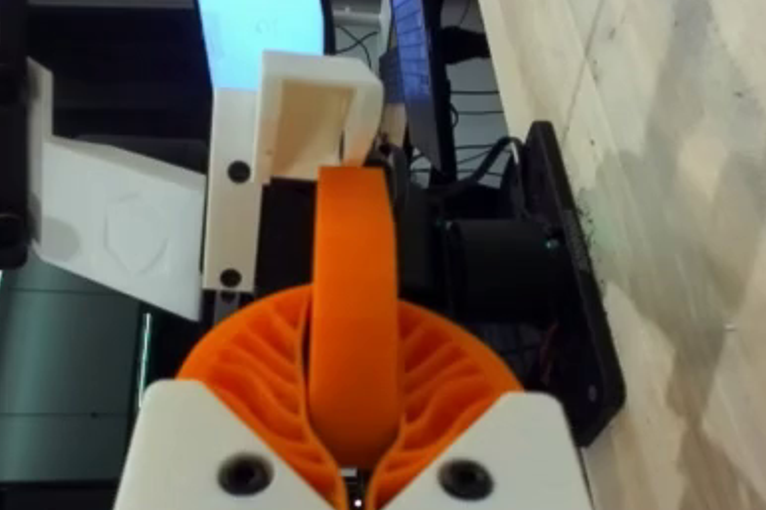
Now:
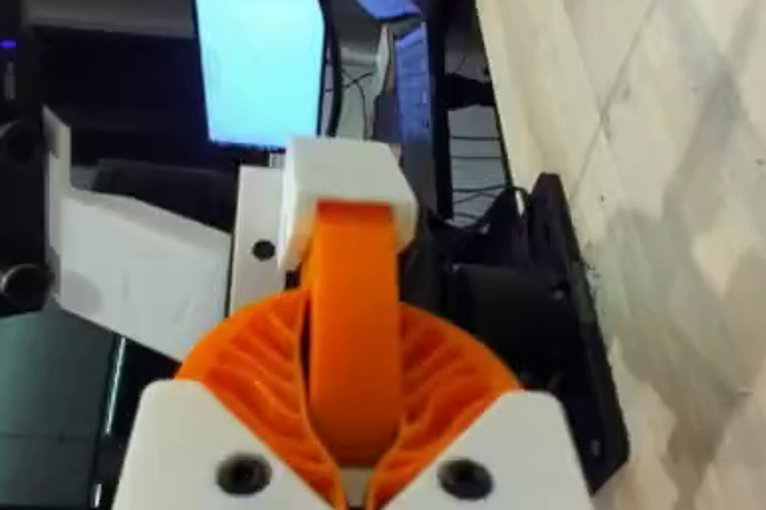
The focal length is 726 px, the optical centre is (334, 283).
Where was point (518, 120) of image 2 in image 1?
[512, 68]
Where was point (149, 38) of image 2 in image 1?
[150, 11]
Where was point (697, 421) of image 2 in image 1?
[690, 360]
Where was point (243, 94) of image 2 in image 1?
[246, 60]
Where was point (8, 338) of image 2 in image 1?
[36, 320]
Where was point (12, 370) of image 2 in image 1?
[41, 351]
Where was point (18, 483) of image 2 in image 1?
[56, 459]
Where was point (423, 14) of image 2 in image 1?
out of view
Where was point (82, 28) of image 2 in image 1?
[84, 6]
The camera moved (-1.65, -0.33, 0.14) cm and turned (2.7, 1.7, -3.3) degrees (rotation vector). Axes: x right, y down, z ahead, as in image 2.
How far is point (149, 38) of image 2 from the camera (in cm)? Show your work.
Match in image 1: (150, 11)
Lens distortion: small
Corrected for the turn = (150, 11) rotated by (-2.7, -1.7, 3.3) degrees = (145, 37)
Disparity in x = 145 - 149 = -4 px, too small to triangulate
Estimated depth ≈ 366.7 cm
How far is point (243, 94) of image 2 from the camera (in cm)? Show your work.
Match in image 1: (246, 60)
Lens distortion: small
Corrected for the turn = (246, 60) rotated by (-2.7, -1.7, 3.3) degrees = (237, 91)
Disparity in x = 237 - 243 = -6 px, too small to triangulate
Estimated depth ≈ 212.2 cm
